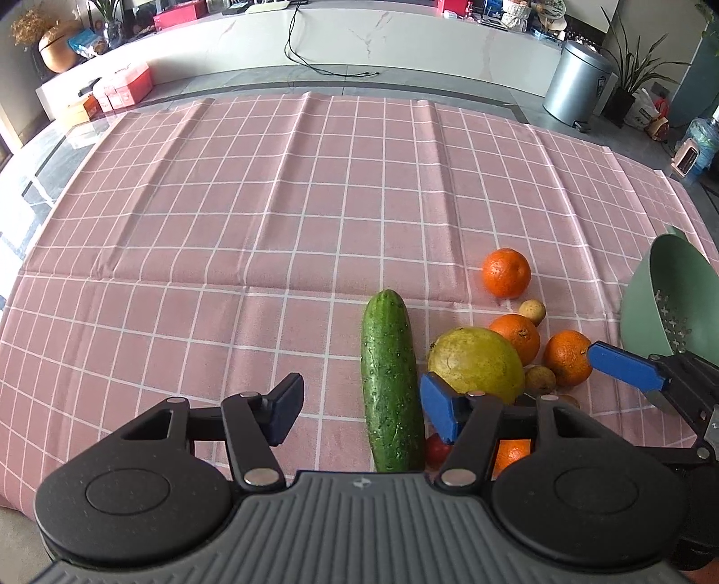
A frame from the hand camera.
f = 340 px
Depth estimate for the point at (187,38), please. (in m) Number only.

1.064

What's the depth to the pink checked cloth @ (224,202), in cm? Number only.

32.0

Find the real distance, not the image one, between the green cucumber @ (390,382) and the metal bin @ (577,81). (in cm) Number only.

158.4

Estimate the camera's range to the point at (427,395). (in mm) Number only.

125

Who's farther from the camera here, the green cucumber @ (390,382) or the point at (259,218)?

point at (259,218)

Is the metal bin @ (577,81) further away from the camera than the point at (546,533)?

yep

